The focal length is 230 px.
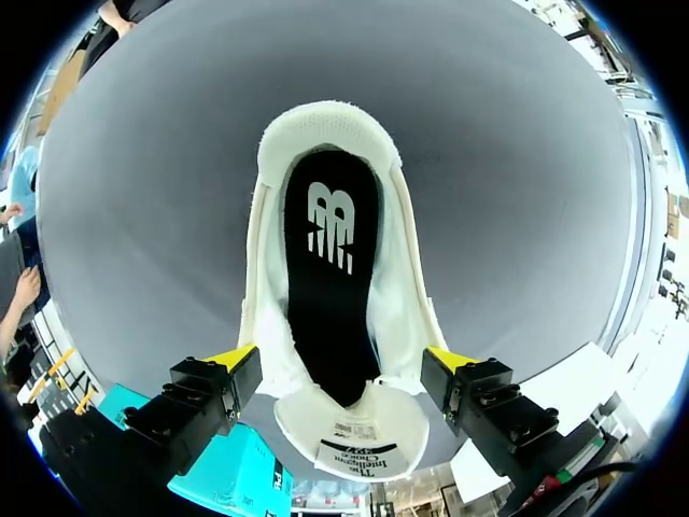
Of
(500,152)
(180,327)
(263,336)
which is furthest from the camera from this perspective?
(180,327)

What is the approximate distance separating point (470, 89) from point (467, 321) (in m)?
0.240

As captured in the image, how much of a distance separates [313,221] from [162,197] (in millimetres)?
166

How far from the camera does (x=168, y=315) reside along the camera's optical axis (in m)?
0.205

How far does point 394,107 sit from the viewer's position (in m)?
0.151

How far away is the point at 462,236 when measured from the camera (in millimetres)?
187

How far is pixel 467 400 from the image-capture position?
2.25 inches

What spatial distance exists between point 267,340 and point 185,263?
147mm

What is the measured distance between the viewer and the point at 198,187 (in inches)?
6.52

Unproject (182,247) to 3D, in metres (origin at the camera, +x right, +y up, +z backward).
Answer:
(-0.156, 0.016, -0.182)

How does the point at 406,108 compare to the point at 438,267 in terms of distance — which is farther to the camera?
the point at 438,267

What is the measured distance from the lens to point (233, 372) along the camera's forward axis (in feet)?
0.242

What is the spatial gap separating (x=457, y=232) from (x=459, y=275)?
0.140 feet

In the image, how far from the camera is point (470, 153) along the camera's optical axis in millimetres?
163

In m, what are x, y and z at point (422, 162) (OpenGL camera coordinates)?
(0.066, 0.084, -0.166)

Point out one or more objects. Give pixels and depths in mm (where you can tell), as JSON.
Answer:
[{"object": "folded-back tongue", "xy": [350, 432]}, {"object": "black insole", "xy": [328, 270], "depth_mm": 152}]

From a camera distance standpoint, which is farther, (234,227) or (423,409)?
(423,409)

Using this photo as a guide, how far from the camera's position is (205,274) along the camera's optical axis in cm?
19.1
